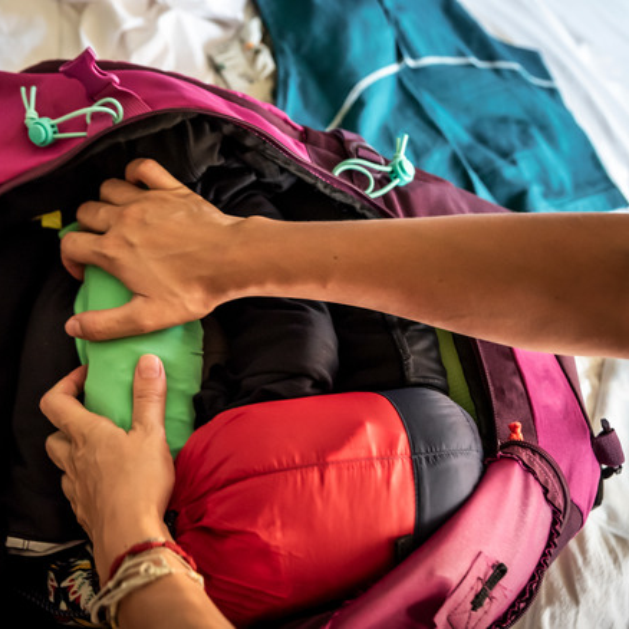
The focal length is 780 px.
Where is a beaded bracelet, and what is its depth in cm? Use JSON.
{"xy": [150, 546], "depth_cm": 63.8}
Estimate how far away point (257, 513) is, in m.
0.64
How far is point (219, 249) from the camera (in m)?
0.74
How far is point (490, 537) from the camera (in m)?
0.67
